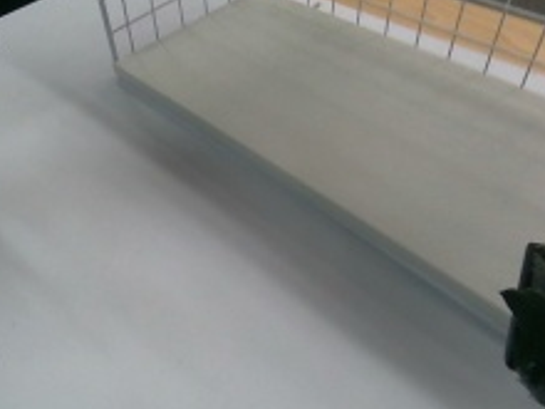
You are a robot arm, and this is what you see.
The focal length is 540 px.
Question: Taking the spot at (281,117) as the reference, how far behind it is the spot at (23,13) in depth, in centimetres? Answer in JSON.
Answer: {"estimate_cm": 14.2}

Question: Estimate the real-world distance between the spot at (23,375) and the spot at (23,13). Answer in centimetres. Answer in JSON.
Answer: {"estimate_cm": 37.8}

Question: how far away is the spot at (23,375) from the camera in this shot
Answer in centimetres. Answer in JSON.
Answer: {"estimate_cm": 23.9}

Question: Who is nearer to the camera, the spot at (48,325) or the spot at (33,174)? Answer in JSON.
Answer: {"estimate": "spot at (48,325)"}

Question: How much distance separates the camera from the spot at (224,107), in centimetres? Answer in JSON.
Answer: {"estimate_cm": 35.4}

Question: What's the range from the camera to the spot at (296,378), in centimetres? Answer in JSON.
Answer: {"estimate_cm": 24.1}

